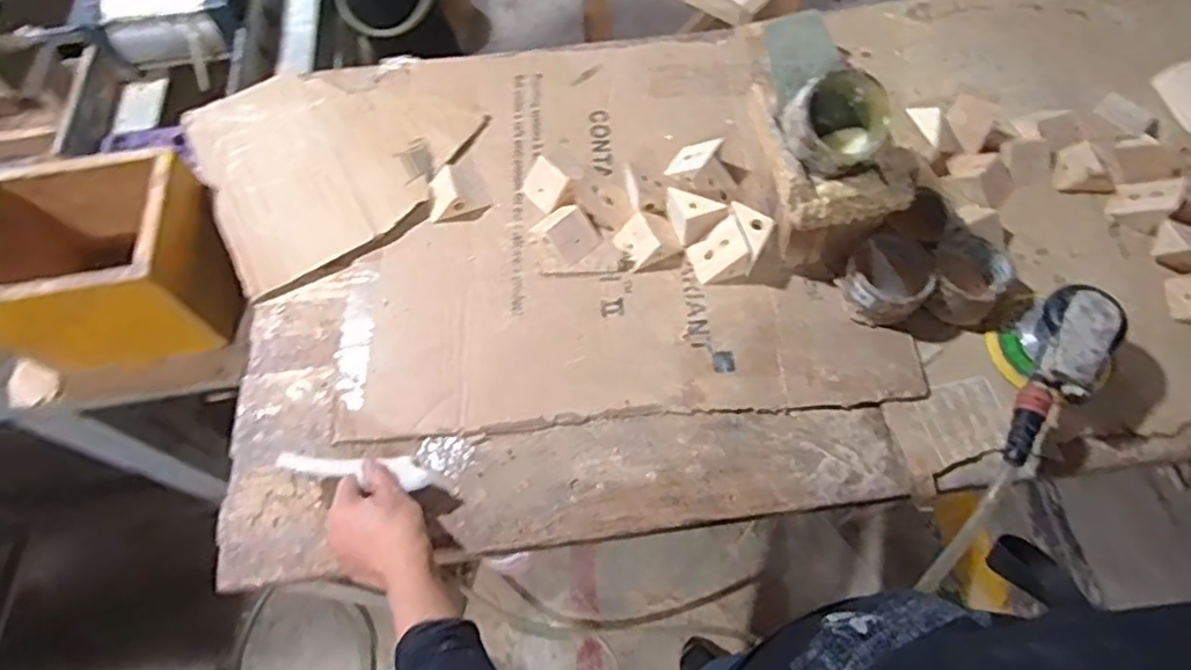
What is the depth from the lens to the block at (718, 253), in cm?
74.9
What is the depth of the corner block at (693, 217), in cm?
77.1
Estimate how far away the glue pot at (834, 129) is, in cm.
62.2
